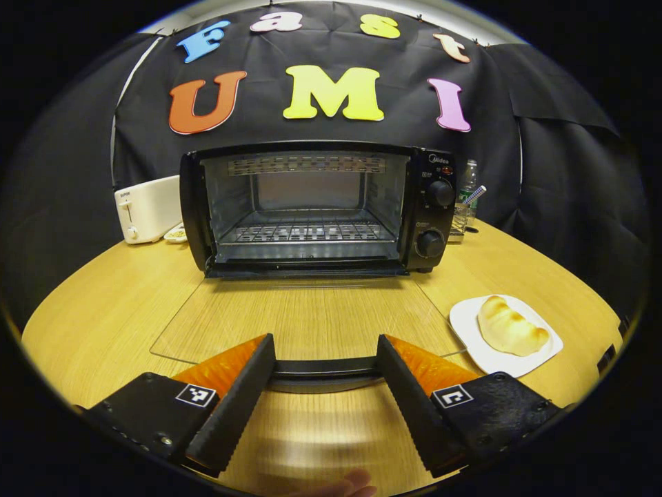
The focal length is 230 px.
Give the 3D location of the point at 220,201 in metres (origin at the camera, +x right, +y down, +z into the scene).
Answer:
(-0.148, -0.073, 0.264)

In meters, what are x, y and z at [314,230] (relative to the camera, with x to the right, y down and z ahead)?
(-0.026, -0.031, 0.344)

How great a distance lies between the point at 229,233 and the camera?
11.66 inches

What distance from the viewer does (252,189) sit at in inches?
15.68

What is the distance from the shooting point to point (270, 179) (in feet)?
1.32

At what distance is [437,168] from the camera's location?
0.721ft

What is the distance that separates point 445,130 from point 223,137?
76.5 cm

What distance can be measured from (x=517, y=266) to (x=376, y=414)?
0.41 m

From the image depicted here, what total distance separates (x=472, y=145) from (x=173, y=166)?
1094 mm

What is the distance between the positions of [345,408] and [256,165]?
0.964 ft

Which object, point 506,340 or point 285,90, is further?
point 285,90

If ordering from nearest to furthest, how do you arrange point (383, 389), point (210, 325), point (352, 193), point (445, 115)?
point (383, 389) → point (210, 325) → point (352, 193) → point (445, 115)

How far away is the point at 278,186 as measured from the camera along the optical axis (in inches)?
16.12

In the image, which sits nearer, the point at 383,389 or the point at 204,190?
the point at 383,389

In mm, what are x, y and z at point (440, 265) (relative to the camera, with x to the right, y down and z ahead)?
(176, 30, 321)

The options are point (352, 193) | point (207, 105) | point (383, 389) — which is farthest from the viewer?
point (207, 105)

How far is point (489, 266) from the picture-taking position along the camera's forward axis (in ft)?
1.04

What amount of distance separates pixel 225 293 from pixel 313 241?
5.49 inches

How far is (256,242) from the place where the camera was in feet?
0.91

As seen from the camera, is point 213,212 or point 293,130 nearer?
point 213,212

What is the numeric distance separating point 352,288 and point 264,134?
610 millimetres

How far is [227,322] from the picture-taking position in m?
0.20

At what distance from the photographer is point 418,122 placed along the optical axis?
604 millimetres
